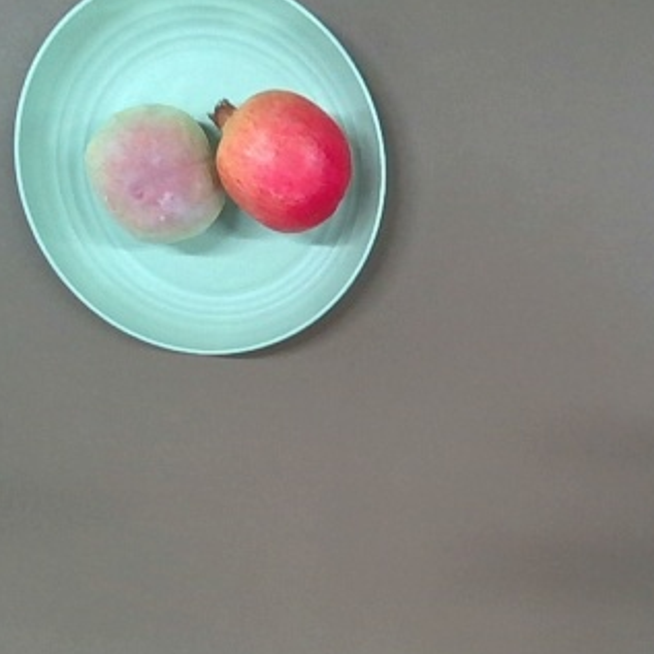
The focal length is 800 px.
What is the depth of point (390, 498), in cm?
57.4
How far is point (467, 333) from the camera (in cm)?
54.3
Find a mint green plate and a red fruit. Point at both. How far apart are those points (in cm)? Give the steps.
Mint green plate: at (188, 38), depth ≈ 48.6 cm
Red fruit: at (285, 153), depth ≈ 44.0 cm
Difference in the image plane ≈ 11.1 cm
Depth difference = 48.6 - 44.0 = 4.6 cm
Distance = sqrt(difference in the image plane^2 + depth difference^2) = sqrt(11.1^2 + 4.6^2) = 12.0 cm
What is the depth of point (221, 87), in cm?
49.6
